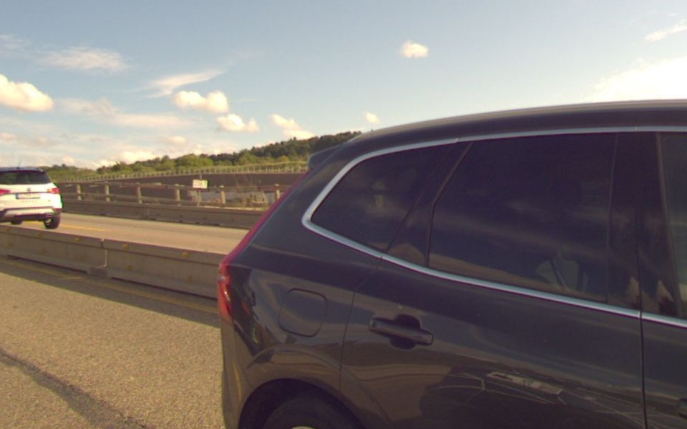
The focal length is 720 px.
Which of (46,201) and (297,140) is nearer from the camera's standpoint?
(297,140)

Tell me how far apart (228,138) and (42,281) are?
790cm

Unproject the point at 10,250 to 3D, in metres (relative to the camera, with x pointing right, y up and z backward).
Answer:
(-5.52, -0.53, -13.04)

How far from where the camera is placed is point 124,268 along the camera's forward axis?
9.83 m

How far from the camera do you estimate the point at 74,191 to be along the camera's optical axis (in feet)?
56.5

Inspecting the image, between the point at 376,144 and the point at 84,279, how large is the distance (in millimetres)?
8539

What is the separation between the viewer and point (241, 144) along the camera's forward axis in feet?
10.0

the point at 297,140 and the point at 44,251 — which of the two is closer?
the point at 297,140

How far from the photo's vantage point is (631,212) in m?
2.51

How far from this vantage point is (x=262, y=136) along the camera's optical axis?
316 cm

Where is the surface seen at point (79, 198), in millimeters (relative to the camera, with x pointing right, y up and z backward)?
(-5933, 417, -17396)

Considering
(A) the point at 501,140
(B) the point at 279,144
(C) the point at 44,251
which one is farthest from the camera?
(C) the point at 44,251

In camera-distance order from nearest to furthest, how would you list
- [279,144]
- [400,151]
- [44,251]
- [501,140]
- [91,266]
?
[501,140] → [400,151] → [279,144] → [91,266] → [44,251]

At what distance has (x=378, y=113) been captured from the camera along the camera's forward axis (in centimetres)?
256

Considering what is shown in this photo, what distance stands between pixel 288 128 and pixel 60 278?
8148 millimetres

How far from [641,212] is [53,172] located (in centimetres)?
1647

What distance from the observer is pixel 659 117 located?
112 inches

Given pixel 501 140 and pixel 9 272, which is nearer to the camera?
pixel 501 140

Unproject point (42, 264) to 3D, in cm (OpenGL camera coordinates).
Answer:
(-452, -69, -1180)

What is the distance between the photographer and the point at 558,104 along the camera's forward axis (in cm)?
218

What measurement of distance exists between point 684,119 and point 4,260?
12288 mm

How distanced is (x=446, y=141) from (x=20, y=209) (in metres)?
16.0

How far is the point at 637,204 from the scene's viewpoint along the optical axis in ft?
8.23
